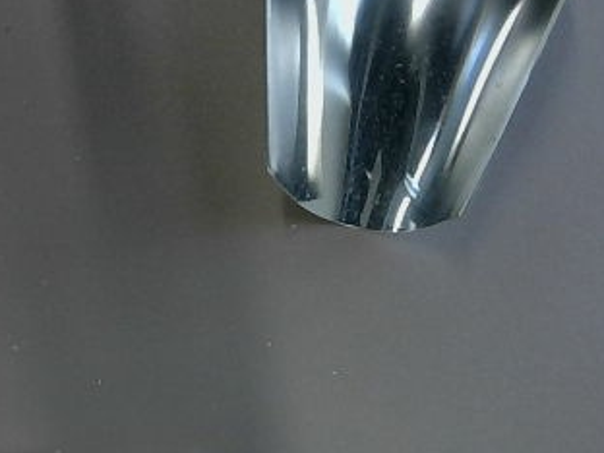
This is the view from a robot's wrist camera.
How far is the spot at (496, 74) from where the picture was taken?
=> 11.8 in
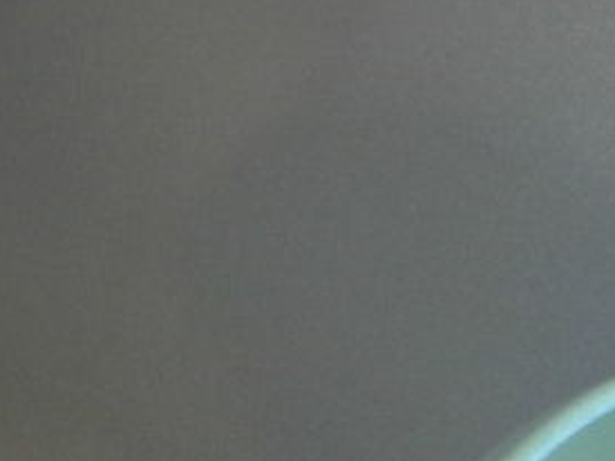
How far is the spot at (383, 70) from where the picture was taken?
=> 10.2 in
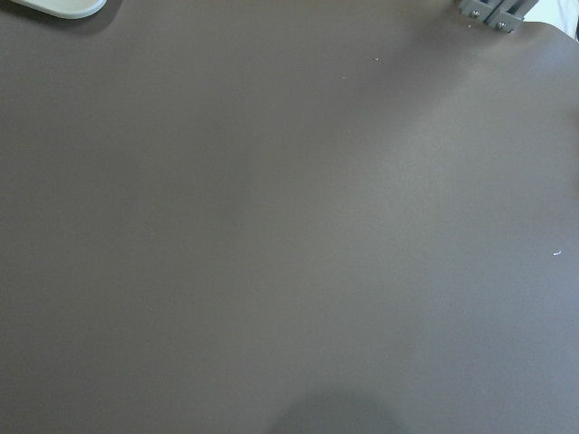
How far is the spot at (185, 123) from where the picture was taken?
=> 15.0 in
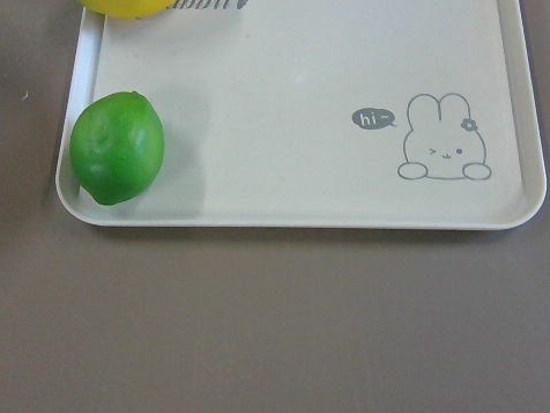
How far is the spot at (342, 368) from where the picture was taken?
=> 12.4 in
